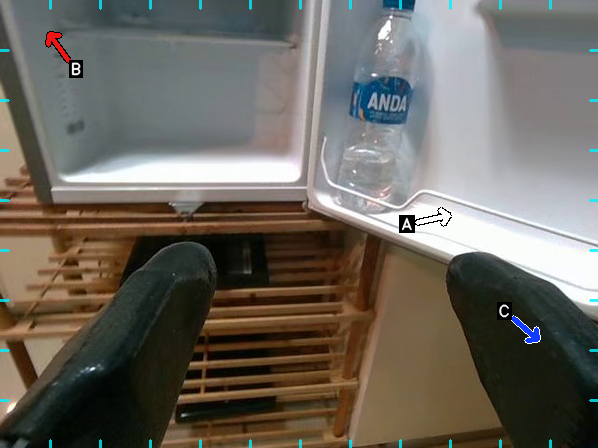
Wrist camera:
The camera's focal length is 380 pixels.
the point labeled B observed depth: 47.3 cm
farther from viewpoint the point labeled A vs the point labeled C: the point labeled A
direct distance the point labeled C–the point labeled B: 59.8 cm
